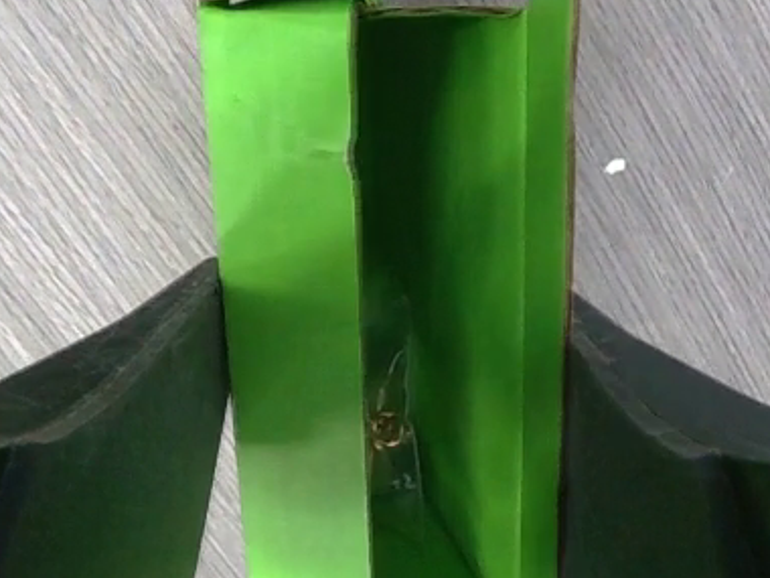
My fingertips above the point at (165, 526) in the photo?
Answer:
Yes.
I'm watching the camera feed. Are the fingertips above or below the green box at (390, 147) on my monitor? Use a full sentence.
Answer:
The fingertips appear below the green box at (390, 147) in the camera image.
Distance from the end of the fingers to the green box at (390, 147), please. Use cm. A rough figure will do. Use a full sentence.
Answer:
From the end effector fingertips to the green box it is 5 cm.
